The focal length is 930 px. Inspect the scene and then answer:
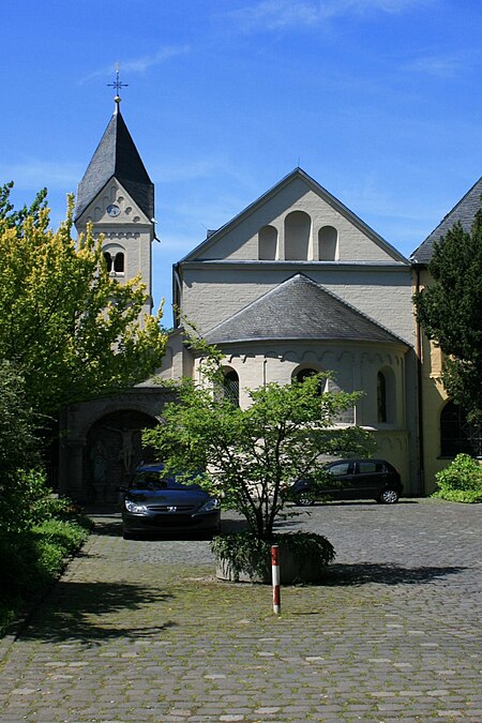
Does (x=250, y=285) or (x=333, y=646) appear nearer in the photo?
(x=333, y=646)

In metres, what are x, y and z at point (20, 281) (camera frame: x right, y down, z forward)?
(-4.80, -1.75, 20.19)

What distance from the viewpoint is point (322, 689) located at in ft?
21.7

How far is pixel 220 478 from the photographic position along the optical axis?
507 inches

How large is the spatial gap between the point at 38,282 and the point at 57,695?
46.1ft

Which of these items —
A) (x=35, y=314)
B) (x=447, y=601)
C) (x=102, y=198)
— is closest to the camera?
(x=447, y=601)

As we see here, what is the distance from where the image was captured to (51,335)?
19.4 m

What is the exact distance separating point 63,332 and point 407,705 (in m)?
14.6

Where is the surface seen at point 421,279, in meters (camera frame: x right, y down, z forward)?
(7.04, -3.22, 36.12)

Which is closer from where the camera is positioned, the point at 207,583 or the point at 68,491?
the point at 207,583

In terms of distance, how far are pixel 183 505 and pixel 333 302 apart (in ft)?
57.5

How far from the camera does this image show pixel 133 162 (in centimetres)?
4034

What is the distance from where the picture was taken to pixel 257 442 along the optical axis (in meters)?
13.1

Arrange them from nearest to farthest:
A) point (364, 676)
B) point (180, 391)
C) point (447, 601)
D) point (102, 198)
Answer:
point (364, 676)
point (447, 601)
point (180, 391)
point (102, 198)

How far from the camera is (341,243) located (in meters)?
35.9

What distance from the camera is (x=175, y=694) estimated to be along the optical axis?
6.52m

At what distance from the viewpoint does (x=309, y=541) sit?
496 inches

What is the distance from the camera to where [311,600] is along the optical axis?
427 inches

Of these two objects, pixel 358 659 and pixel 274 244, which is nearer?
pixel 358 659

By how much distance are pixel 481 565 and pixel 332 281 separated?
22.6 meters

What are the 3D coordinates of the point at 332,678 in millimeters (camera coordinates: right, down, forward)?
(686, 2375, 6934)

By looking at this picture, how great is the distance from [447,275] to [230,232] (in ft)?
30.0

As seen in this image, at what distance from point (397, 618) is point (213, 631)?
2.00 metres
